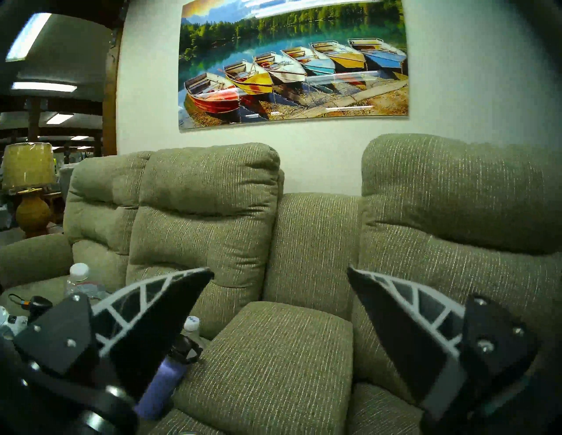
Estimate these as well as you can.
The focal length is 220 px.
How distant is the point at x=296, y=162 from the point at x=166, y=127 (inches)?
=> ~34.4 in
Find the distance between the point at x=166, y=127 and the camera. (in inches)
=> ~49.6 in
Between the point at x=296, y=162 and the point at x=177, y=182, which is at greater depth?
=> The point at x=296, y=162
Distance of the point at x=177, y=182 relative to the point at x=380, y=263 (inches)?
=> ~27.1 in
